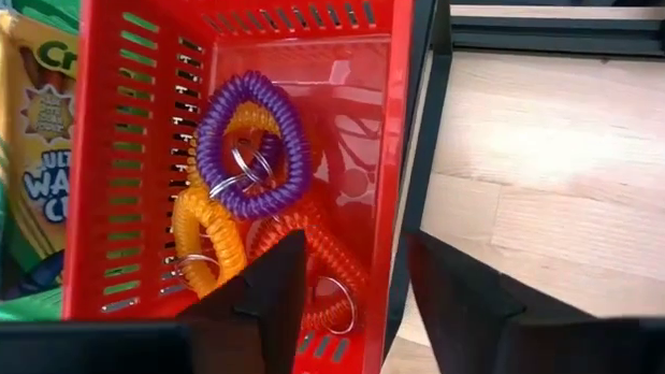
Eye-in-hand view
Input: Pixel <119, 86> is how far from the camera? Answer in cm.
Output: 16.7 cm
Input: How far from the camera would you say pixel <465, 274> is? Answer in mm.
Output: 76 mm
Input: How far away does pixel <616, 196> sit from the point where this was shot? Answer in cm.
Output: 25.0 cm
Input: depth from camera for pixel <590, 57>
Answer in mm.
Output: 253 mm
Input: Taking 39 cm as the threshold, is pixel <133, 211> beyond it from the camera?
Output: no
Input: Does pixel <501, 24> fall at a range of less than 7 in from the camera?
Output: no
